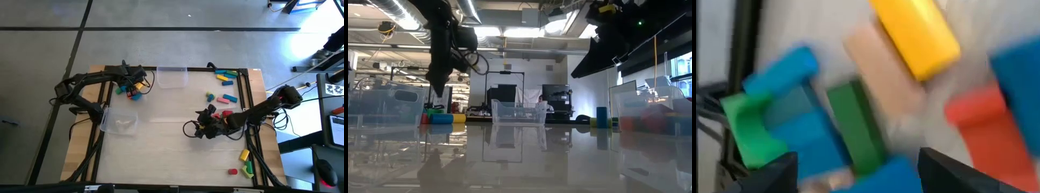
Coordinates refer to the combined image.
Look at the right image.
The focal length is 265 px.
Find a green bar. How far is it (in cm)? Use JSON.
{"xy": [856, 128], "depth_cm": 19.4}
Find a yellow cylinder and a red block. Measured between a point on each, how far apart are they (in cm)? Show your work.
Yellow cylinder: at (913, 23), depth ~ 14.6 cm
Red block: at (993, 136), depth ~ 14.7 cm
Offset across the image ~ 7.8 cm
Depth offset = 14.7 - 14.6 = 0.1 cm
Distance = sqrt(offset across the image**2 + depth offset**2) = sqrt(7.8**2 + 0.1**2) = 7.8 cm
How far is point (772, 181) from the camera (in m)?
0.075
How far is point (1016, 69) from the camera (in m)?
0.131
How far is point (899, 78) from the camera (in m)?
0.157
